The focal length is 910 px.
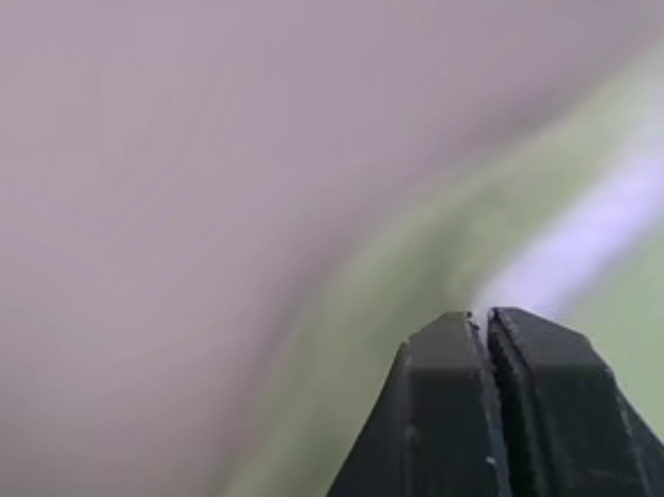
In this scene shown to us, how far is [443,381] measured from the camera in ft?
0.26

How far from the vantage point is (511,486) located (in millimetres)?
68

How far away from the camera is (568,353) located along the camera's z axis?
0.08 metres

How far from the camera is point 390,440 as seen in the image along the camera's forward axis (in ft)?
0.24
